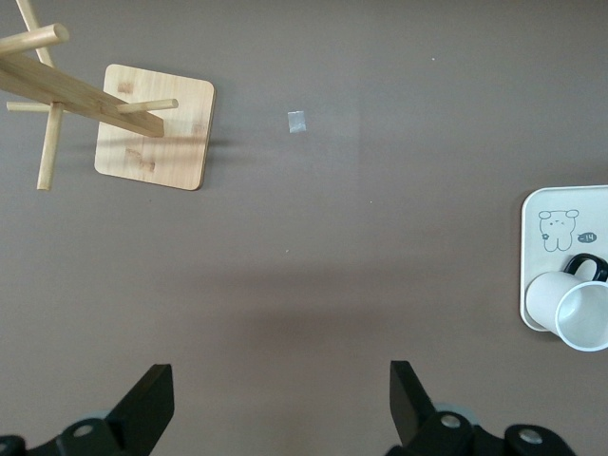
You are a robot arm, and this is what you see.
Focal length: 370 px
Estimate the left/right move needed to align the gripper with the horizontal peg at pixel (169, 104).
Estimate: 13.4cm to the left.

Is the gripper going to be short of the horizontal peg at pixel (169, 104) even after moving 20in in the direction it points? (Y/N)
N.

